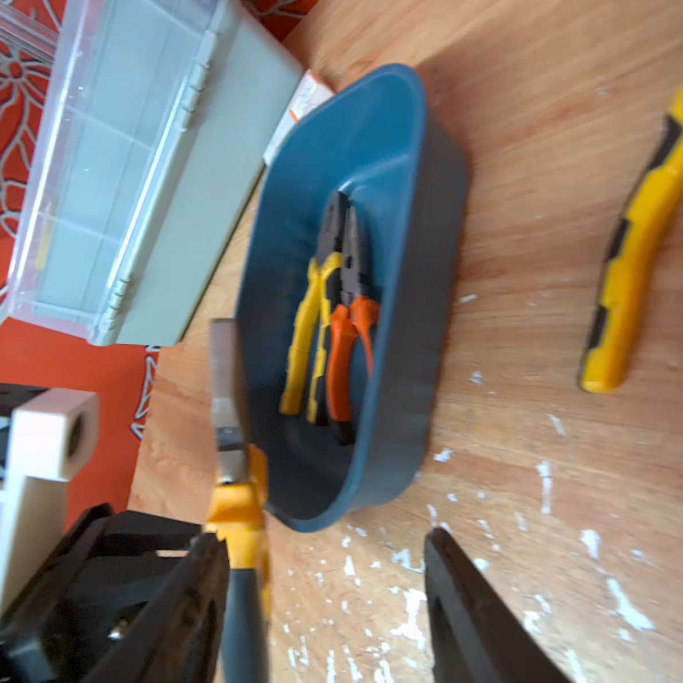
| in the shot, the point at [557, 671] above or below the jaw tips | below |
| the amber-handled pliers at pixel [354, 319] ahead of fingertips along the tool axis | 18 centimetres |
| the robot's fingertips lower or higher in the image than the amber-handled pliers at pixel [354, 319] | lower |
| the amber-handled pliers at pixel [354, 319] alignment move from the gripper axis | 2 centimetres to the right and 2 centimetres down |
